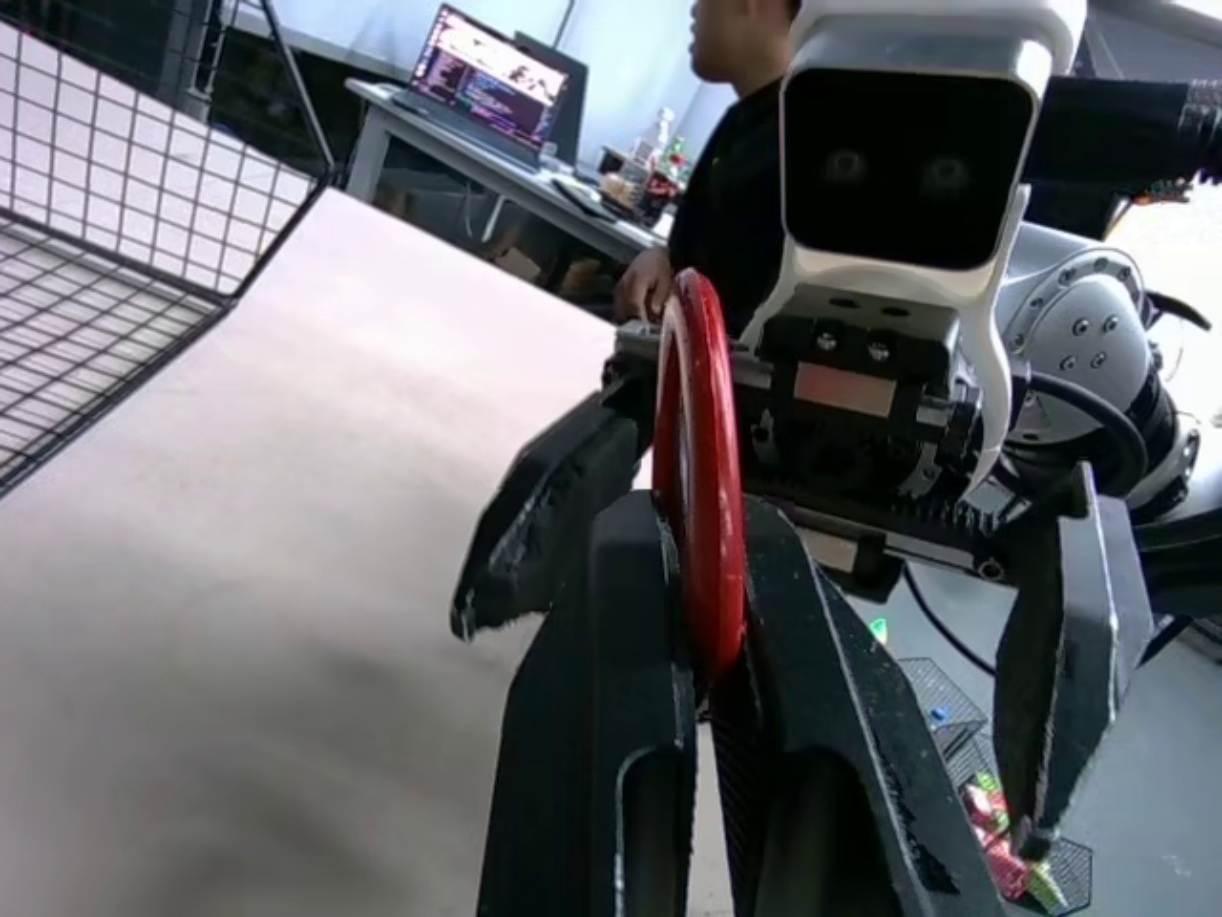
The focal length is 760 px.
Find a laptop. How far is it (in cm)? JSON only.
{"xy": [472, 85], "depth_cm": 144.3}
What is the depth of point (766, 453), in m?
0.159
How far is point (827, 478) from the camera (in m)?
0.154
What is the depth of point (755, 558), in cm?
7.4
